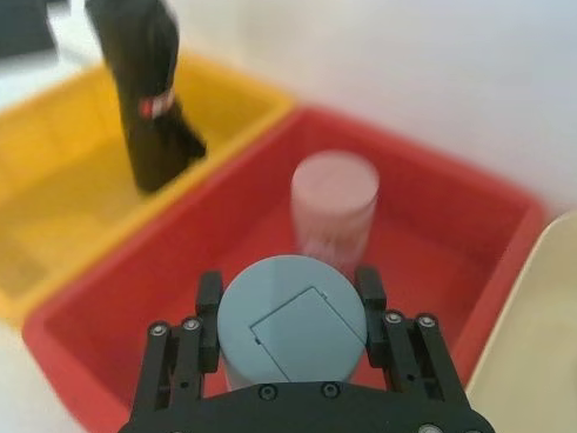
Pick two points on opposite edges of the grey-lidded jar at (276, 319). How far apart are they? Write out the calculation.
Actual size ≈ 4.6 cm
Edges: (217, 324), (365, 314)
Apparent size = √((365 − 217)² + (324 − 314)²) = 148 px
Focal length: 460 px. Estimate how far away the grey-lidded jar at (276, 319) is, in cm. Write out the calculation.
Distance from the camera = focal length × actual size / apparent size = 460 × 4.6 / 148 = 14.3 cm
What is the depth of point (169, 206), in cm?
27.2
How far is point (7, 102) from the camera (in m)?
0.47
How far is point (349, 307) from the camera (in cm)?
14.4
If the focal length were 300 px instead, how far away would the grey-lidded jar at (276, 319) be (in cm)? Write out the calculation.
Distance from the camera = focal length × actual size / apparent size = 300 × 4.6 / 148 = 9.3 cm
